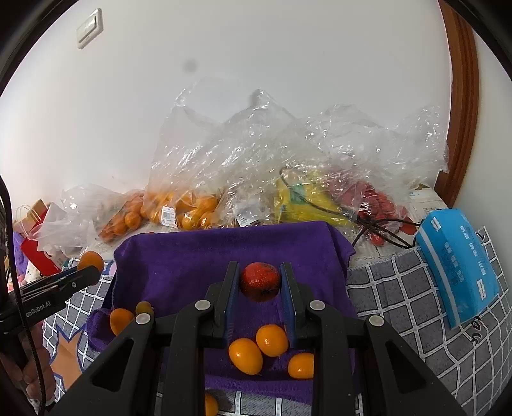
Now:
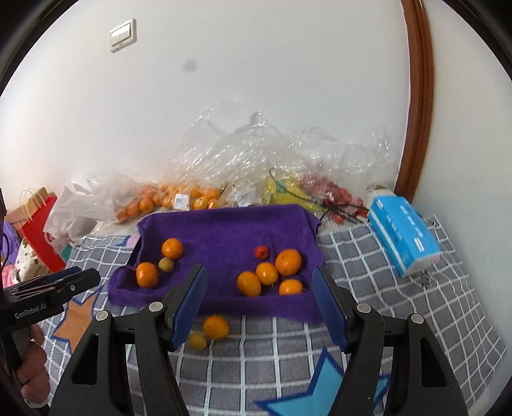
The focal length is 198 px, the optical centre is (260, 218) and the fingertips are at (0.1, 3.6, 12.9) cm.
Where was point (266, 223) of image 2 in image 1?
[276, 251]
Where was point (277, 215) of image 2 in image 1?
[292, 239]
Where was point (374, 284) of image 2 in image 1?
[418, 344]
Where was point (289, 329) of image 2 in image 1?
[298, 413]
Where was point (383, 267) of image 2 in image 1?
[433, 317]
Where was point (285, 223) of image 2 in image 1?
[303, 251]
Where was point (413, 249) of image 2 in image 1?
[475, 296]
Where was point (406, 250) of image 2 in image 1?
[465, 296]
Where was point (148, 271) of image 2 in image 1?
[123, 318]
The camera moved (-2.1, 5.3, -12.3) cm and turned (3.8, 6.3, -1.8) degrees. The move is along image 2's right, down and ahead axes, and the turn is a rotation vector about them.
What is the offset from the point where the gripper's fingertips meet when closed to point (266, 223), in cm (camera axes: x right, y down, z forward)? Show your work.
Match in image 1: (276, 251)
Lens distortion: small
Without the rotation = (276, 251) rotated by (-3.8, -6.3, 1.8) degrees = (253, 265)
Parallax in y = 265 − 223 = 42 px
Pixels from centre = 265 − 218 = 47 px
Depth = (focal length × move down − pixels from centre × move ahead) / parallax = (198 × 5.3 − 47 × (-12.3)) / 42 = (1049.4 − (-578.1)) / 42 = 1627.5 / 42 = 38.8 cm
Right of the camera ≈ 1.3 cm
Down from the camera ≈ 1.1 cm
From the fingertips = (right, down, depth) − fingertips = (1.3, 1.1, 38.8) − (0.1, 3.6, 12.9) = (1.2, -2.5, 25.9) cm
If I closed now, would that point be between the fingertips? no
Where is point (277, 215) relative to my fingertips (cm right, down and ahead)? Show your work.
Match in image 1: (292, 239)
Lens distortion: small
Without the rotation = (292, 239) rotated by (-3.8, -6.3, 1.8) degrees = (269, 253)
Parallax in y = 253 − 215 = 38 px
Pixels from centre = 253 − 218 = 35 px
Depth = (focal length × move down − pixels from centre × move ahead) / parallax = (198 × 5.3 − 35 × (-12.3)) / 38 = (1049.4 − (-430.5)) / 38 = 1479.9 / 38 = 38.9 cm
Right of the camera ≈ 3.5 cm
Down from the camera ≈ -0.5 cm
From the fingertips = (right, down, depth) − fingertips = (3.5, -0.5, 38.9) − (0.1, 3.6, 12.9) = (3.4, -4.1, 26.0) cm
If I closed now, would that point be between the fingertips? no
